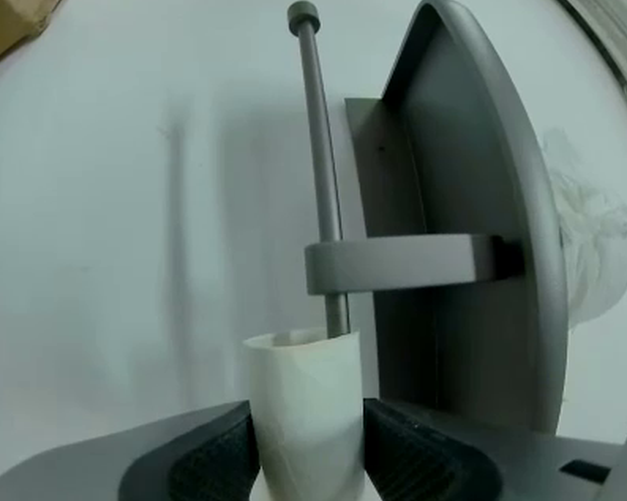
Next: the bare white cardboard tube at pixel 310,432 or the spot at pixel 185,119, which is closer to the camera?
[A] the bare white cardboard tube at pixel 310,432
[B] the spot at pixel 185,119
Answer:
[A]
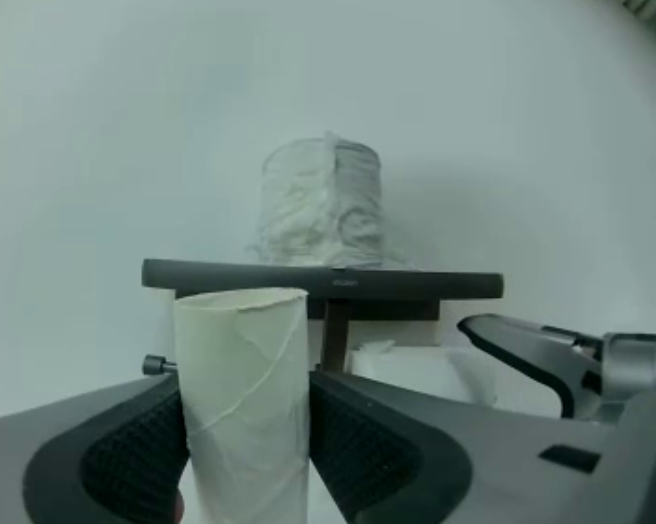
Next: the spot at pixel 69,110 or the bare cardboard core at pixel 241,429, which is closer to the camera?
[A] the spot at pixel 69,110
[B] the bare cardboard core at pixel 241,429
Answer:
[B]
